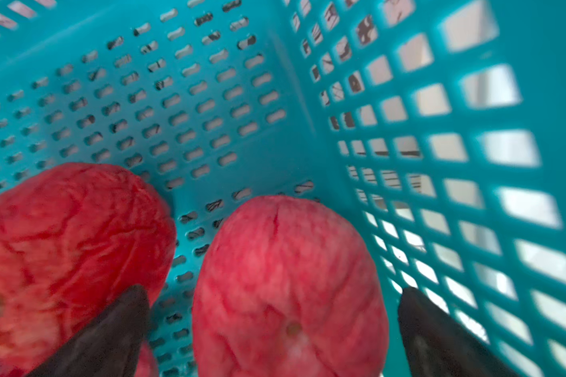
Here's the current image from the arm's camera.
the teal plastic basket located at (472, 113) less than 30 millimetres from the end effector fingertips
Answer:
no
